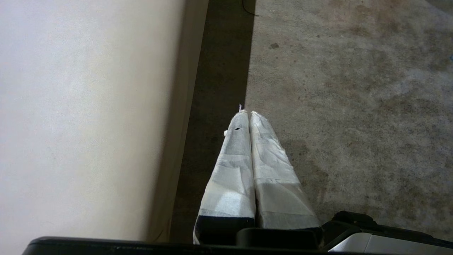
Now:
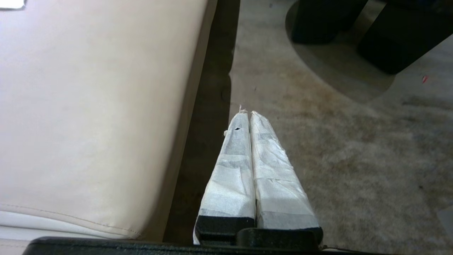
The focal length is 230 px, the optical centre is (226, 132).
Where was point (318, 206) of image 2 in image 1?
[353, 153]
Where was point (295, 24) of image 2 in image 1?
out of view
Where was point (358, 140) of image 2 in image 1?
[423, 68]
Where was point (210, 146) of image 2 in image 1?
[227, 78]
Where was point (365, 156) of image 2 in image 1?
[427, 90]
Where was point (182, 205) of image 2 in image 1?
[196, 150]
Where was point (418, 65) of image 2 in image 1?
out of view
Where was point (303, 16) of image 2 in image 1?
out of view
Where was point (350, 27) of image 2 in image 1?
out of view
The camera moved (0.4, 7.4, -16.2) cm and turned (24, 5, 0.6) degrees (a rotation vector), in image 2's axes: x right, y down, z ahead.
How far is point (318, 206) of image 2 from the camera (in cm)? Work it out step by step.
Match in image 1: (353, 153)
Lens distortion: small
Corrected for the turn = (353, 153) rotated by (-24, -5, -0.6) degrees = (343, 256)
Disparity in y = 256 - 206 = 50 px
Pixels from centre = 256 - 132 = 124 px
Depth = (focal length * move down - pixels from centre * move ahead) / disparity = (230 * 7.4 - 124 * (-16.2)) / 50 = (1702 - (-2008.8)) / 50 = 3710.8 / 50 = 74.2 cm
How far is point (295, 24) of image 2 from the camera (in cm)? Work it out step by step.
Match in image 1: out of view, so can't triangulate
Depth ≈ 112.5 cm
